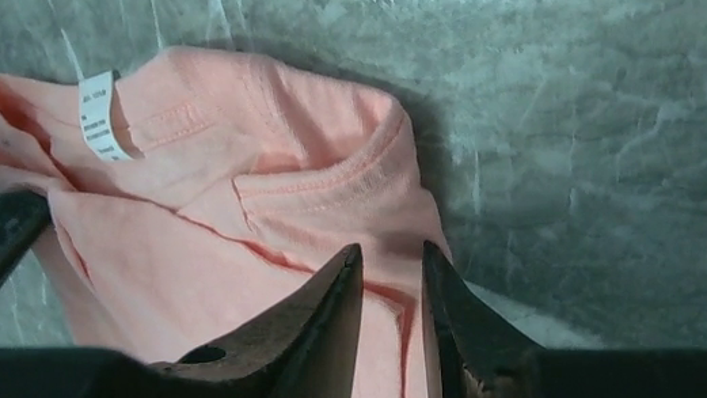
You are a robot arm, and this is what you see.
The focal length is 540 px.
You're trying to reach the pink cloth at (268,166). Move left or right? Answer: Left, that's it.
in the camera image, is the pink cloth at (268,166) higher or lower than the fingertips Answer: The pink cloth at (268,166) is higher in the camera image.
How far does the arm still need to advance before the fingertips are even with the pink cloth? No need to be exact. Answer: The pink cloth is 3 centimetres ahead.
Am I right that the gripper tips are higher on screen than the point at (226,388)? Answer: Yes.
